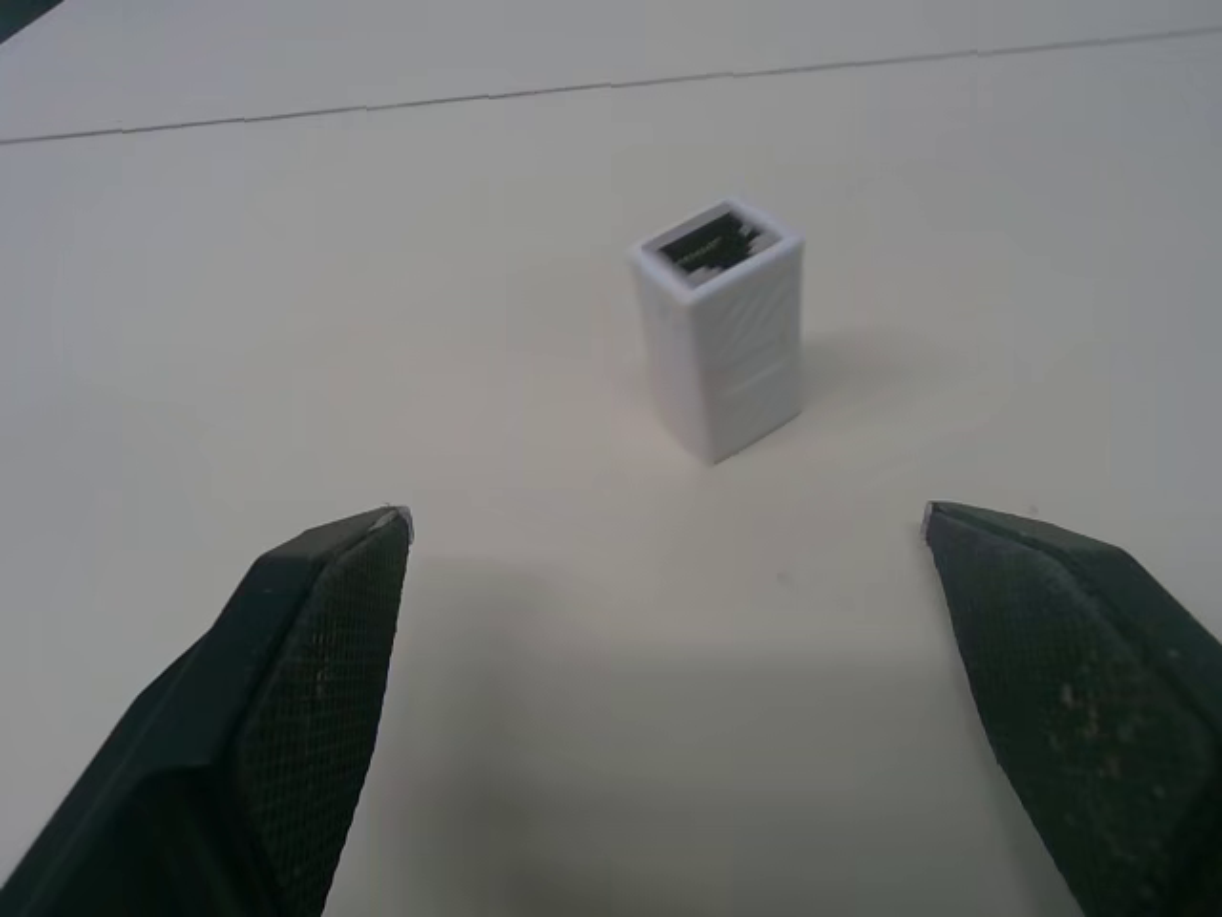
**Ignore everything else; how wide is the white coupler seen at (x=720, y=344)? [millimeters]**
24 millimeters

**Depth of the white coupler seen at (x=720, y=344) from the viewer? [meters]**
0.107 meters

